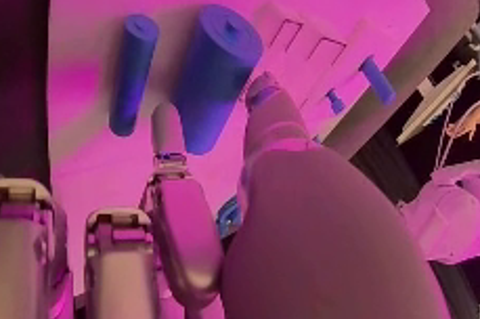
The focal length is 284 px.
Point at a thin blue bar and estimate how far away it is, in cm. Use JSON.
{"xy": [134, 72], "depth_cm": 11.0}
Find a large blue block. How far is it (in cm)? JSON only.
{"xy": [218, 59], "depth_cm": 11.7}
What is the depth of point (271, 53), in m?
0.159
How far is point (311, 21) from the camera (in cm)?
16.2
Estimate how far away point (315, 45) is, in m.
0.167
